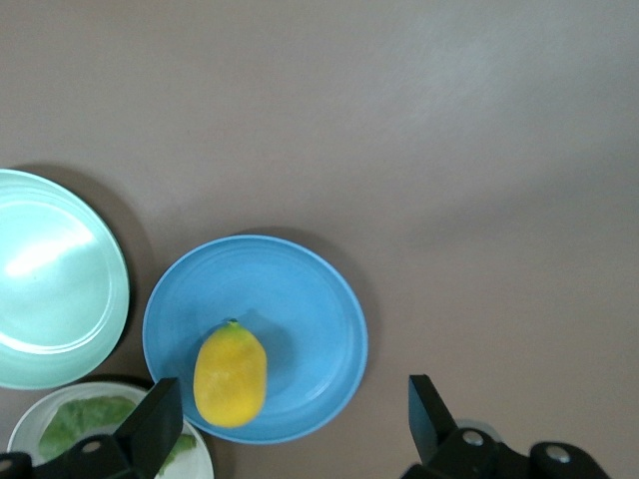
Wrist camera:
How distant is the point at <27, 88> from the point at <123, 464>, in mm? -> 355
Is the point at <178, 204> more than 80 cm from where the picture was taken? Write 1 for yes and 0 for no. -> 0
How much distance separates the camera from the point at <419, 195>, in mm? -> 334
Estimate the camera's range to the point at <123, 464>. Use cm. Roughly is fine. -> 9
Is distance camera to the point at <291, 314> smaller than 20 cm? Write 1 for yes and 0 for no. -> 0
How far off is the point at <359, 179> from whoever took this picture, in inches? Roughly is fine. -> 13
